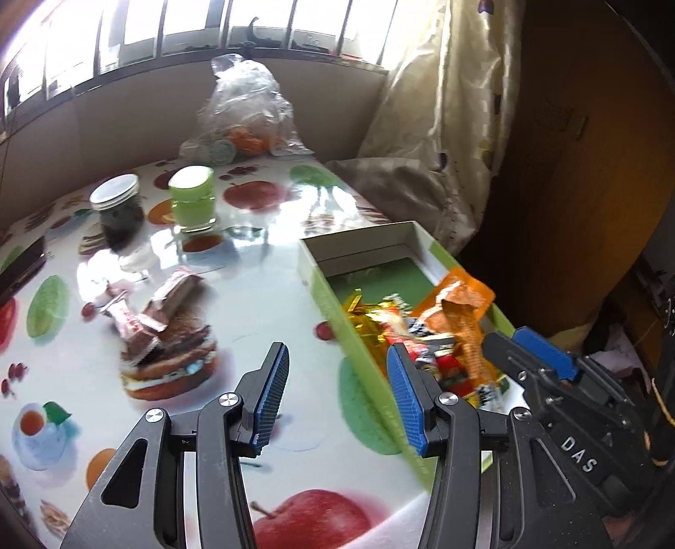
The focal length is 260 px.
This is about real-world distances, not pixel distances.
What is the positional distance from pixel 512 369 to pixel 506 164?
2.472ft

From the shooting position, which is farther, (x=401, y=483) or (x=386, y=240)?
(x=386, y=240)

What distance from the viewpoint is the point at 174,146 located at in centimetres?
40.9

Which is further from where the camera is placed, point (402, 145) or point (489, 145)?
point (402, 145)

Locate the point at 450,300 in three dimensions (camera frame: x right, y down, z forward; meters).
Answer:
(0.109, 0.015, 0.227)

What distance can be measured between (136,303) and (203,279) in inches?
2.94

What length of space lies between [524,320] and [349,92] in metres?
0.929

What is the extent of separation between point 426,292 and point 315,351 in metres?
0.137

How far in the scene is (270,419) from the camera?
8.0 cm

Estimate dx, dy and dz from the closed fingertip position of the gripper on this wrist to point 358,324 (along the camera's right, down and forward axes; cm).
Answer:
(1.8, -0.4, 6.3)

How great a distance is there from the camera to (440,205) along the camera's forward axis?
593 millimetres

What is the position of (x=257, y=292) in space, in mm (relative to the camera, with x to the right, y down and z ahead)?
(-72, 8, 233)

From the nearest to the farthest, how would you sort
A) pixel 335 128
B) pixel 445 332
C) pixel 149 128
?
1. pixel 445 332
2. pixel 149 128
3. pixel 335 128

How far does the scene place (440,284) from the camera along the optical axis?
0.240 m

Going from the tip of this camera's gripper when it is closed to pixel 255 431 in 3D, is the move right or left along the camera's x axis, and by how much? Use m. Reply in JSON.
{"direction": "left", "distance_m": 0.024}

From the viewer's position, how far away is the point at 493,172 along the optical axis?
520 millimetres

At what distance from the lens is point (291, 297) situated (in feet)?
0.777

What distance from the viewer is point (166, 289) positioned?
0.193 meters

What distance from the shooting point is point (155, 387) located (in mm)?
152

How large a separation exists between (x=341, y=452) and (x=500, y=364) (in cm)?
12.0

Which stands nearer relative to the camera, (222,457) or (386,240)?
(222,457)

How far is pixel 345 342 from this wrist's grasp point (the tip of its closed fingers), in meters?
0.069

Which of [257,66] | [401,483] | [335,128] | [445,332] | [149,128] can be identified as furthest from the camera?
[335,128]

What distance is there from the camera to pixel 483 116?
1.449ft

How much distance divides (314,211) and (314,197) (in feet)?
0.115

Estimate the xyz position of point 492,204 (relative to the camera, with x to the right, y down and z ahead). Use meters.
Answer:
(0.501, -0.253, 0.692)

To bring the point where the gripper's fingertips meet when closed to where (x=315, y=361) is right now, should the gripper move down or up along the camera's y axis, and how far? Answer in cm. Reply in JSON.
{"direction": "down", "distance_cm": 2.7}
